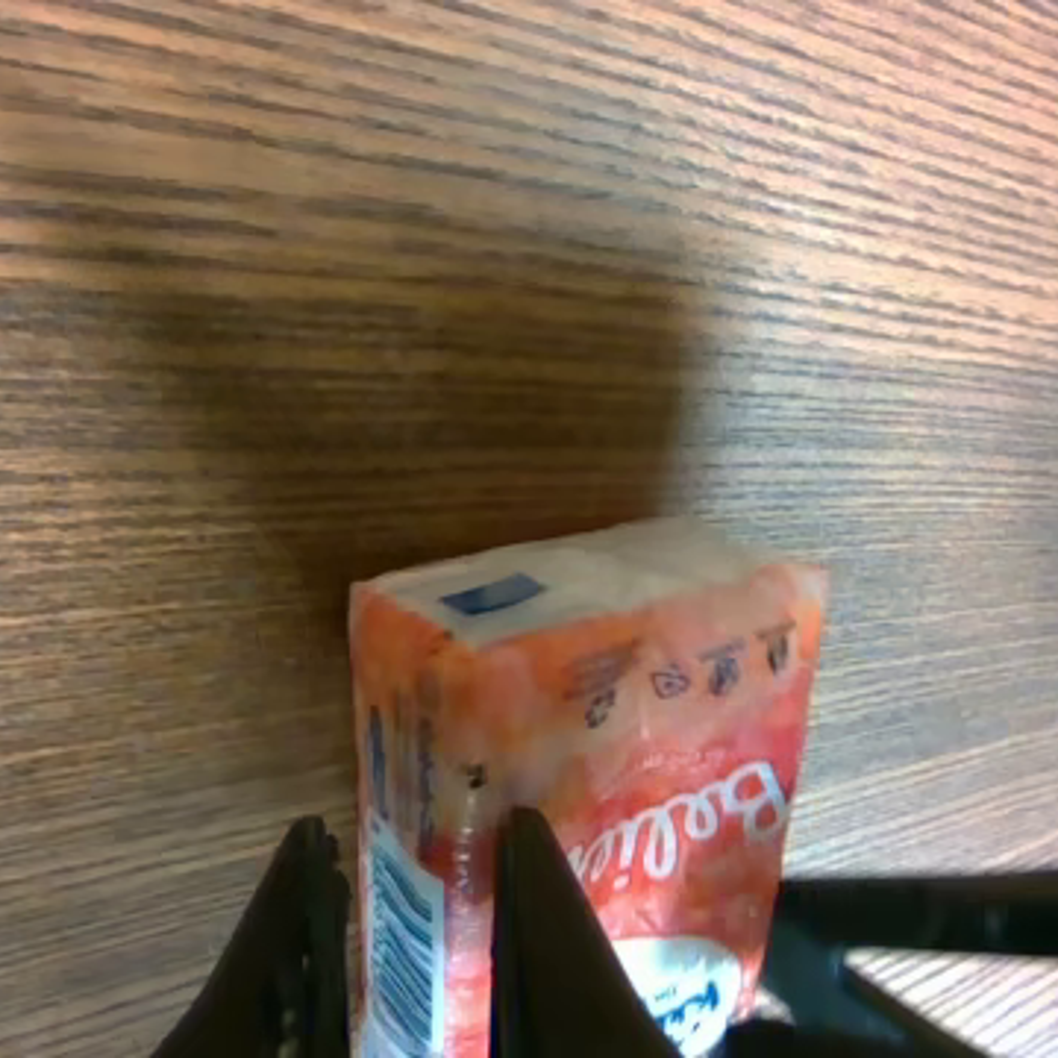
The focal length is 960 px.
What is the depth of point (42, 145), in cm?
8.2
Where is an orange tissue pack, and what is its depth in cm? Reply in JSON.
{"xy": [583, 665], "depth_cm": 9.6}
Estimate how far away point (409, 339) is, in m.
0.106
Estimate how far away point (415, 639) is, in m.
0.097
